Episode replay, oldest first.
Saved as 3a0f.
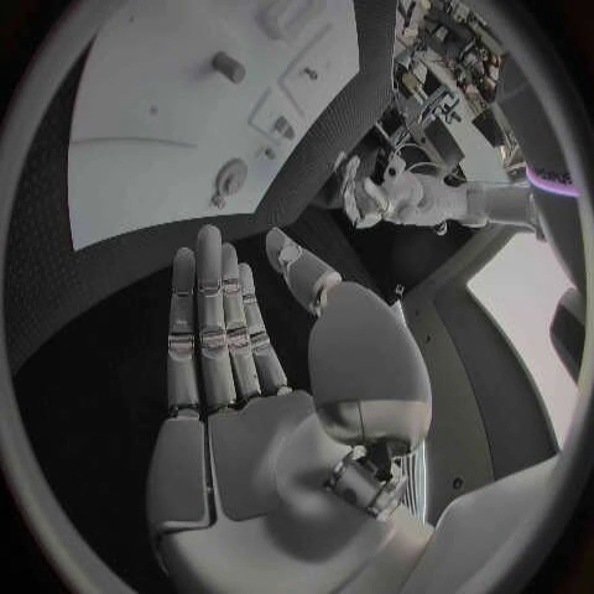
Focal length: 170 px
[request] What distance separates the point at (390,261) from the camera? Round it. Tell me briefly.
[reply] The point at (390,261) sits about 2.7 m away.
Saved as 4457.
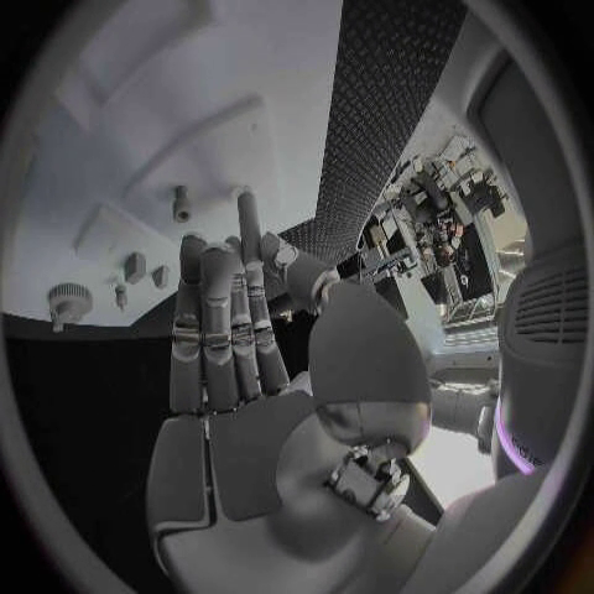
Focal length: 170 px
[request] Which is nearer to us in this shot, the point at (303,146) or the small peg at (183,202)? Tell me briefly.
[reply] Should be the small peg at (183,202).
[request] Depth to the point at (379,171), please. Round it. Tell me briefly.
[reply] The camera is 0.2 m from the point at (379,171).
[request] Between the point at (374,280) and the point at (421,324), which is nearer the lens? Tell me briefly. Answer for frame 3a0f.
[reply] Pretty sure it's the point at (421,324).
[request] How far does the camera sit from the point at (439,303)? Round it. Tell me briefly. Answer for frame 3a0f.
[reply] The camera is 2.0 m from the point at (439,303).
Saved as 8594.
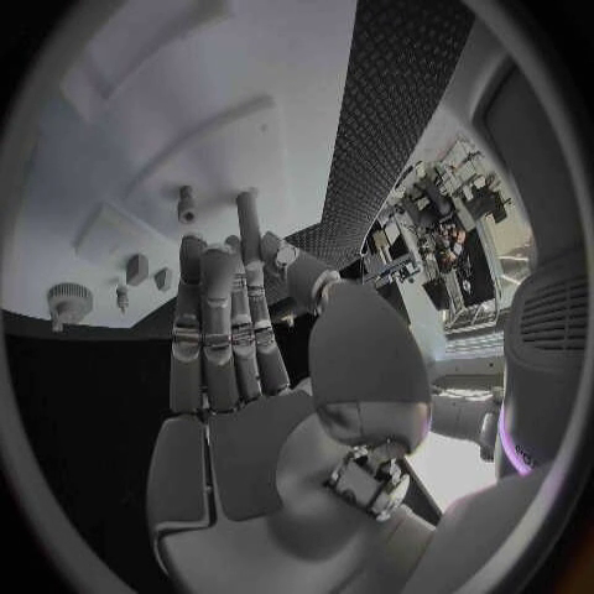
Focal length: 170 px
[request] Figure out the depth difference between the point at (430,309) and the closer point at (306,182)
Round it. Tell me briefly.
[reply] I'd say 2.3 m.
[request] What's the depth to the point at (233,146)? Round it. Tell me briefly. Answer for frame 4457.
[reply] Approximately 0.1 m.
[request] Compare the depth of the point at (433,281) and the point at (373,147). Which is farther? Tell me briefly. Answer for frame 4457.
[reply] The more distant is the point at (433,281).
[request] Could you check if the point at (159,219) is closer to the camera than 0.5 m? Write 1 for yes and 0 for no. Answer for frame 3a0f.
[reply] 1
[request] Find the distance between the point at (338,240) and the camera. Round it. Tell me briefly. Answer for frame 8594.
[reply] 0.3 m from the camera.
